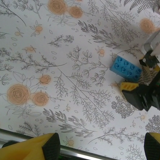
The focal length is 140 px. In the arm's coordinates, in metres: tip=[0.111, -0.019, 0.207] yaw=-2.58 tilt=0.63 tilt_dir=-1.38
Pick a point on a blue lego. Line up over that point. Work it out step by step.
Blue lego: pixel (125, 68)
Where the gripper would land: (76, 117)
Offset right in the picture ≈ 0.103 m
Offset up in the picture ≈ 0.102 m
Picture right, in the arm's axes = (cos(yaw), sin(yaw)) = (cos(-2.58), sin(-2.58)) = (-0.846, -0.533)
Picture up, in the arm's axes = (-sin(yaw), cos(yaw)) = (0.533, -0.846)
Move = offset right * picture right + offset up * picture up = 0.103 * (-0.846, -0.533) + 0.102 * (0.533, -0.846) = (-0.033, -0.141) m
Target = tip + move = (0.111, -0.019) + (-0.033, -0.141) = (0.078, -0.160) m
Distance to move = sqrt((-0.033)^2 + (-0.141)^2) = 0.145 m
Already lined up (within 0.02 m)? 0.145 >= 0.02, so no
